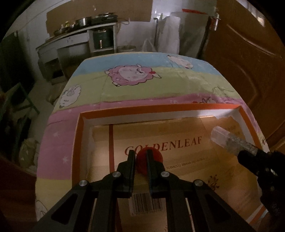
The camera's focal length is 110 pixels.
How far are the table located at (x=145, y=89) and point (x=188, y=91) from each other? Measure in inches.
3.7 in

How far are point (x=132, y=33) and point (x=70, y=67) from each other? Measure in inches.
42.6 in

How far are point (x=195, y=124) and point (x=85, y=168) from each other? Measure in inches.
6.7 in

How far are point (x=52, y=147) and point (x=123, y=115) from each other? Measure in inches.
5.0 in

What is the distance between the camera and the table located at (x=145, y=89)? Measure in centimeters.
21.0 cm

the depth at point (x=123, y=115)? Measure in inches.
5.6 in

